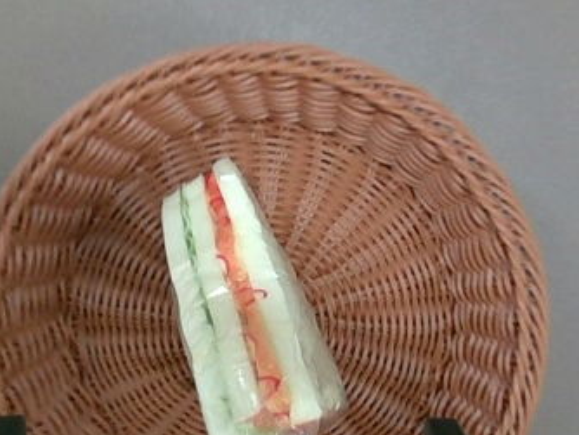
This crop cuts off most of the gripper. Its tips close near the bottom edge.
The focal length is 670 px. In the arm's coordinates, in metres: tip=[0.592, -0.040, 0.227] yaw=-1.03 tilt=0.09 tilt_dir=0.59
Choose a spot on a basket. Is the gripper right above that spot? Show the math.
Basket: pixel (401, 226)
Where the gripper would land: (252, 309)
Offset right in the image ≈ 0.078 m
Offset up in the image ≈ 0.028 m
Image right, in the arm's axes = (cos(yaw), sin(yaw)) = (cos(-1.03), sin(-1.03)) = (0.515, -0.857)
Image up, in the arm's axes = (-sin(yaw), cos(yaw)) = (0.857, 0.515)
Move = offset right × image right + offset up × image up = 0.078 × (0.515, -0.857) + 0.028 × (0.857, 0.515) = (0.064, -0.052) m
Goal = tip + move = (0.592, -0.040) + (0.064, -0.052) = (0.656, -0.092) m
Distance to move = √(0.064² + (-0.052)²) = 0.082 m
Lined up (within 0.02 m)? 0.082 ≥ 0.02, so no
